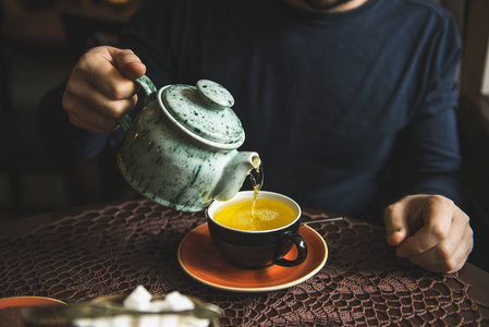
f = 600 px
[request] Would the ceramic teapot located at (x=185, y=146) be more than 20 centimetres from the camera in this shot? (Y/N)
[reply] Y.
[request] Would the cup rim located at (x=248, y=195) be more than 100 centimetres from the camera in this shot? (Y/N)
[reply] N.
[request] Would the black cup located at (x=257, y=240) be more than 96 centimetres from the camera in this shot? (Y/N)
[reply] N.
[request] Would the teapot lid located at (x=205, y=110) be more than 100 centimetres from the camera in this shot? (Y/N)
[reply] N.
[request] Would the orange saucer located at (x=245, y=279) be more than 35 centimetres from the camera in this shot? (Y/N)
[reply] Y.
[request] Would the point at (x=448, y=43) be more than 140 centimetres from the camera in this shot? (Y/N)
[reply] N.
